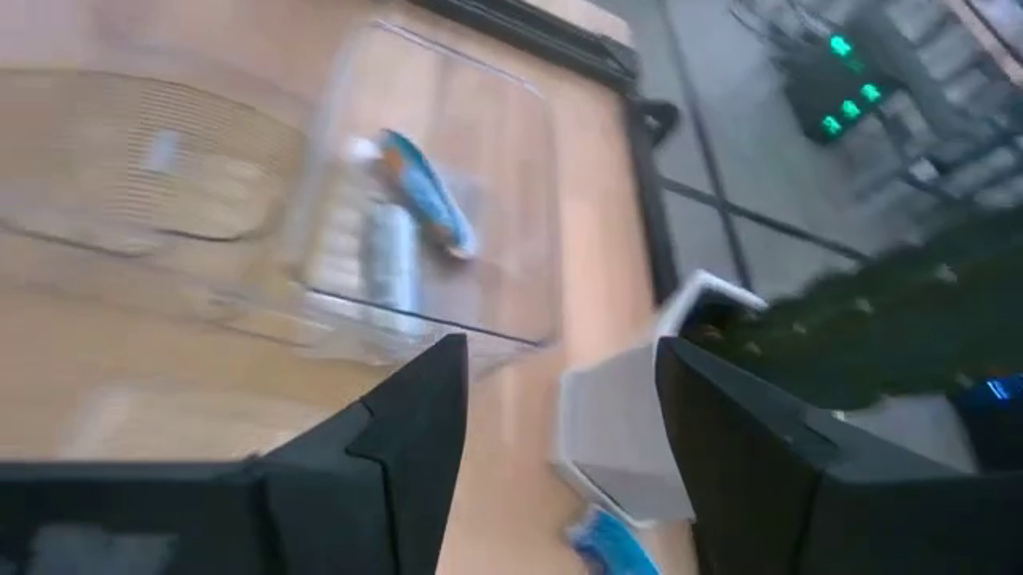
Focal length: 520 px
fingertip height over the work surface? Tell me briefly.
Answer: The drop is 9.7 inches.
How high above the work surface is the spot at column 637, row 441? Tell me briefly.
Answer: It's 3.7 inches up.
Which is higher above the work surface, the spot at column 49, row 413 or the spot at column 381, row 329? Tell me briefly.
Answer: The spot at column 381, row 329 is higher.
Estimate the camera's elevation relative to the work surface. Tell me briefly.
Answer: The camera is at 13.2 inches.
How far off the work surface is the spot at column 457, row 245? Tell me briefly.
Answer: Its height is 0.8 inches.
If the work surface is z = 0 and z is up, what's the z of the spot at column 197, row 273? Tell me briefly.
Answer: Its height is 3.8 inches.
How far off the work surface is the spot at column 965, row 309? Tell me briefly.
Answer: Its height is 10.2 inches.
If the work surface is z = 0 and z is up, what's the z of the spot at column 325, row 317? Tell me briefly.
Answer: Its height is 3.9 inches.
